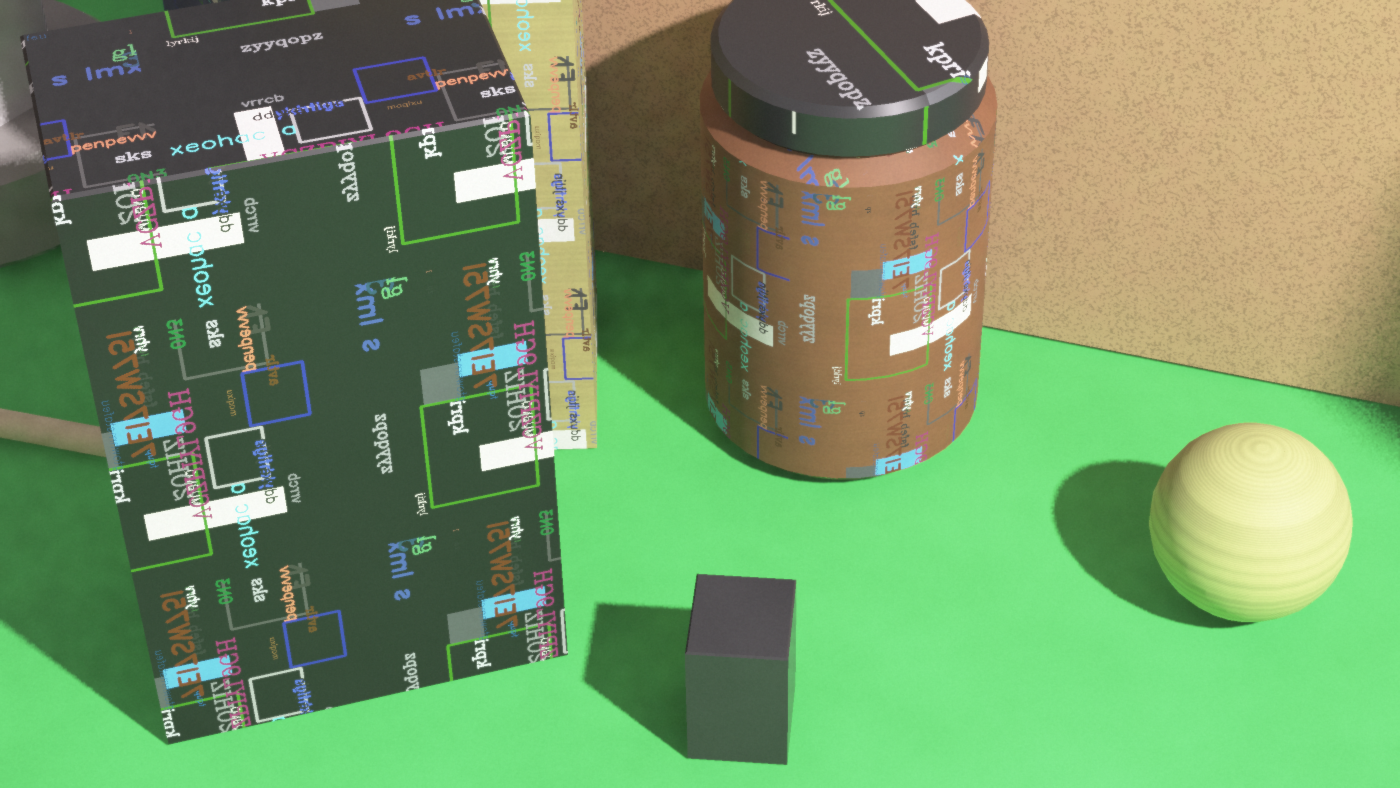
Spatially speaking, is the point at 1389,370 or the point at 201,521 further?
the point at 1389,370

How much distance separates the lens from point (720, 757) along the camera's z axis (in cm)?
63.2

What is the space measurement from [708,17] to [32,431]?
214 millimetres

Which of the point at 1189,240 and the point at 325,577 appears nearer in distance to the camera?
the point at 325,577

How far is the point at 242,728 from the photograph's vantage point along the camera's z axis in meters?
0.644

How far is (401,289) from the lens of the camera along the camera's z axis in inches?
22.57

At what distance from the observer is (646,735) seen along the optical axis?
0.640 meters

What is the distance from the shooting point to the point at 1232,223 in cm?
70.5

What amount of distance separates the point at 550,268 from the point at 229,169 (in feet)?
0.488

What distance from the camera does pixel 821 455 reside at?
2.281 ft

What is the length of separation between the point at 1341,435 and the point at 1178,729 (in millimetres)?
121

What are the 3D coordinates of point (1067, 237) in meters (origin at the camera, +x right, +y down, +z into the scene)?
(0.100, -0.043, 0.725)

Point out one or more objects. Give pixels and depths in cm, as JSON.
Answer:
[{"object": "ball", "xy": [1250, 522], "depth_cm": 63.3}, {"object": "box", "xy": [310, 344], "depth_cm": 57.6}]

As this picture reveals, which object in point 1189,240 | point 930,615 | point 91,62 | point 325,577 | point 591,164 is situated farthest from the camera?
point 591,164

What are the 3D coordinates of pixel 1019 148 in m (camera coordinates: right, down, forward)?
(0.086, -0.066, 0.712)

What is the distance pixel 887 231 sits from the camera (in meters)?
0.648

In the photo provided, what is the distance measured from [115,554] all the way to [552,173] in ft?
0.504

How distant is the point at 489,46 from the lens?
1.881 feet
